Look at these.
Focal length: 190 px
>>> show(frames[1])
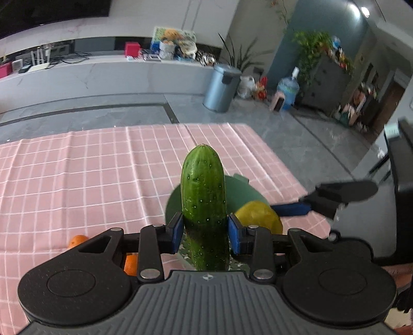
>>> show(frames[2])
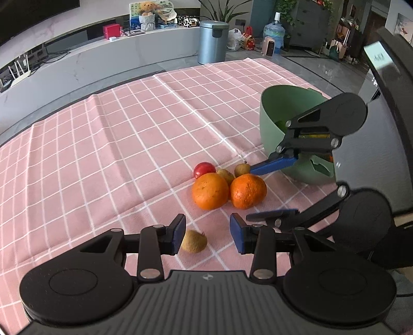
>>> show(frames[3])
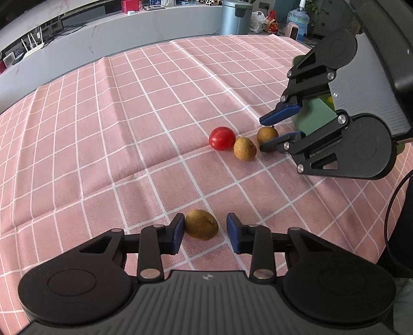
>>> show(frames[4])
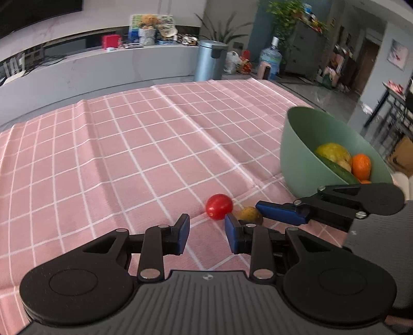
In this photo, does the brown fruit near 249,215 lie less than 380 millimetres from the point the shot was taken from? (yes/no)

yes

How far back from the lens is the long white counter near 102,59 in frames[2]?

1149 millimetres

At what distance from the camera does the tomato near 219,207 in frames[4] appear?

184 millimetres

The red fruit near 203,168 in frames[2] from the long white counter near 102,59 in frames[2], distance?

1498 millimetres

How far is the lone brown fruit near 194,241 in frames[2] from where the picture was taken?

186 millimetres

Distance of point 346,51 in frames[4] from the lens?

3290 millimetres

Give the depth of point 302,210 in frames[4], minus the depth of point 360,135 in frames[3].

52 millimetres

